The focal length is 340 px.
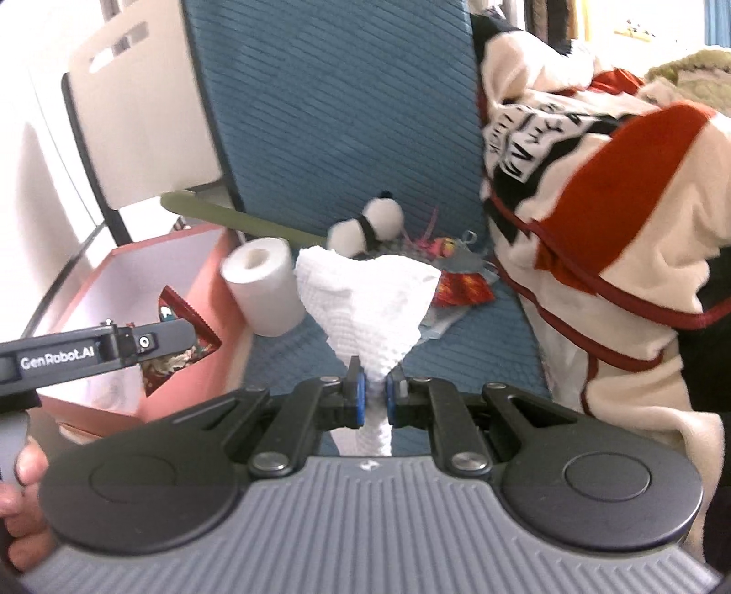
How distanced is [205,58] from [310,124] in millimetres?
179

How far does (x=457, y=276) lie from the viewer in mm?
443

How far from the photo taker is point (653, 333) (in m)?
0.177

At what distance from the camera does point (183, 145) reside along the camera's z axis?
431 mm

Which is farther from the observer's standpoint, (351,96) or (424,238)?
(424,238)

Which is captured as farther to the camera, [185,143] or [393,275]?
[185,143]

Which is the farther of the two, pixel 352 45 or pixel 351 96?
pixel 351 96

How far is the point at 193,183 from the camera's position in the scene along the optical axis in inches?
18.61

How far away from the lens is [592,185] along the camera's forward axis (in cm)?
23.8

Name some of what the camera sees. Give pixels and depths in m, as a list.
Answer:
- white paper towel [366, 302]: 0.137 m

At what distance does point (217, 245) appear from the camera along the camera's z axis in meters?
0.434

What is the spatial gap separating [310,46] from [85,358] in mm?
411

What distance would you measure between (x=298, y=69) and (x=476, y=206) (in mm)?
314

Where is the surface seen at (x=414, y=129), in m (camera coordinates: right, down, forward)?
(0.057, -0.204, 0.414)

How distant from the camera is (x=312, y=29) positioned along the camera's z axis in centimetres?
33.0

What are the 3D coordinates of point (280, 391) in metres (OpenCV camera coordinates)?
(-0.110, 0.130, 0.388)

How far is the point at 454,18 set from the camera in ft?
1.039

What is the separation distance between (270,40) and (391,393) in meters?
0.436
